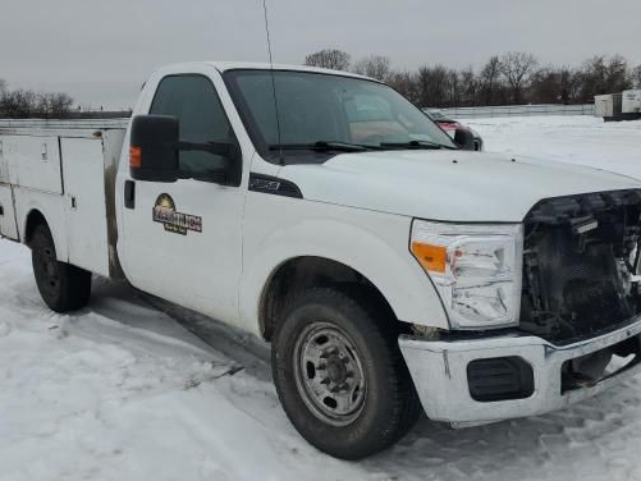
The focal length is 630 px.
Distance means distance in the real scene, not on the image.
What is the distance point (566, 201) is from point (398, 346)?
38.9 inches

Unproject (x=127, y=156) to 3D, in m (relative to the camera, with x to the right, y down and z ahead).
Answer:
(-1.35, -0.58, 4.46)

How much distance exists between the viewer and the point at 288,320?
10.7 ft

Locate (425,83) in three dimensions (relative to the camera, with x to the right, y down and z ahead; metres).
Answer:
(12.51, -18.68, 76.05)

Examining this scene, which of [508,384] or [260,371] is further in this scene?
[260,371]

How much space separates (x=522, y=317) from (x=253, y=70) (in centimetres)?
227

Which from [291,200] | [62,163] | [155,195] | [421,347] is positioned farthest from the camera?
[62,163]

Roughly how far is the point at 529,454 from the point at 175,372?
226 cm

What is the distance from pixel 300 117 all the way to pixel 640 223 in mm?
2007

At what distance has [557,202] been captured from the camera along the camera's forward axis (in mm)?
2790

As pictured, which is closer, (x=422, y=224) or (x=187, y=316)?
(x=422, y=224)

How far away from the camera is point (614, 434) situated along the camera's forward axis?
337cm

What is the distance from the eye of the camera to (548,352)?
2.66 metres

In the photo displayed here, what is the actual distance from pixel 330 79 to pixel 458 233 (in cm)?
205

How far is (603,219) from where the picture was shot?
3139 millimetres

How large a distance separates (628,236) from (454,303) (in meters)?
1.38

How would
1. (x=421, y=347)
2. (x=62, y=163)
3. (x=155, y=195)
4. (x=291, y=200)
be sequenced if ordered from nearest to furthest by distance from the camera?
(x=421, y=347), (x=291, y=200), (x=155, y=195), (x=62, y=163)

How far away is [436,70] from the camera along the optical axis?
7815 centimetres

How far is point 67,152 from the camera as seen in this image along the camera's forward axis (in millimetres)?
5001

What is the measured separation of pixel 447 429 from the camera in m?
3.54

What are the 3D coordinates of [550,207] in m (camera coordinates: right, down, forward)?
(1.00, -0.14, 2.76)

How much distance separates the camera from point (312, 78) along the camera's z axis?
4.22 m

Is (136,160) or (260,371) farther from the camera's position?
(260,371)
